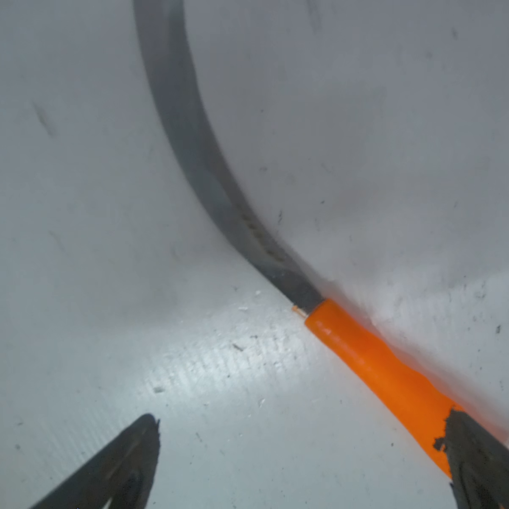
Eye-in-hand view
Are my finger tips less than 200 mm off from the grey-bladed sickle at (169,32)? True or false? true
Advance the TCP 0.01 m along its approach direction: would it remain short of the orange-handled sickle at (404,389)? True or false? true
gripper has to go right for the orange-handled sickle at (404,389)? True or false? true
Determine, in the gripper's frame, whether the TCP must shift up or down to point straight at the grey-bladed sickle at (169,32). up
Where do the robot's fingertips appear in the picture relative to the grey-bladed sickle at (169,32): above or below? below
